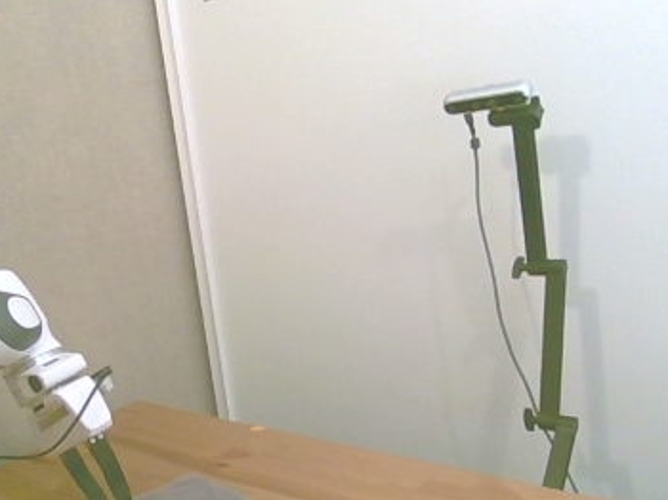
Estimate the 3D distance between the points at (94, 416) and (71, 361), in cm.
7.8
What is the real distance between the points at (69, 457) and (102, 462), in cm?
10.1
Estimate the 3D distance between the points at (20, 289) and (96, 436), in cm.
22.0
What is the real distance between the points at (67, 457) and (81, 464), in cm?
2.2
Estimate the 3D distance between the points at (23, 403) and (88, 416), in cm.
11.4
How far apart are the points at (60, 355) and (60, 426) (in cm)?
9.3
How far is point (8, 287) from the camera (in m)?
0.979
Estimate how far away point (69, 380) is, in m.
0.950
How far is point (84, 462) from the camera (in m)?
1.051
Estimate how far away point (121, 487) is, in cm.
97.3
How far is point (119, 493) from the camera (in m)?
0.970
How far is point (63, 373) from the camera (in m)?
0.943
